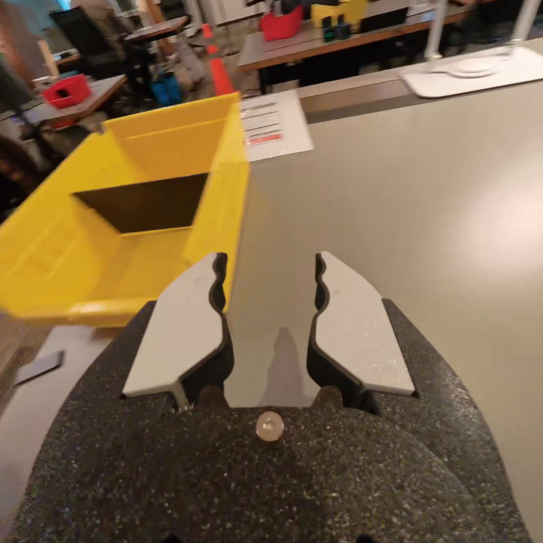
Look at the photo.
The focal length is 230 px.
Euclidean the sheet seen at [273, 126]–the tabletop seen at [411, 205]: 325 mm.
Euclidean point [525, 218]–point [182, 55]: 4452 mm.
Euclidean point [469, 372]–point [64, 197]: 447 mm.
